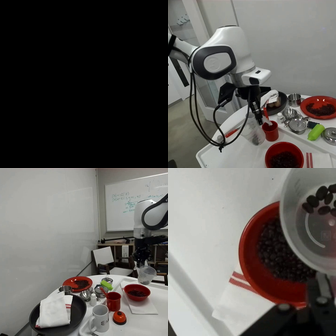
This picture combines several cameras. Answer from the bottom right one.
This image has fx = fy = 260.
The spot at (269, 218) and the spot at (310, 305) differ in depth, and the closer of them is the spot at (310, 305).
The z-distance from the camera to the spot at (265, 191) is 40.1 centimetres.
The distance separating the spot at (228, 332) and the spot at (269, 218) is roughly 24.3 centimetres.
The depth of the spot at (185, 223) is 44.7 centimetres.
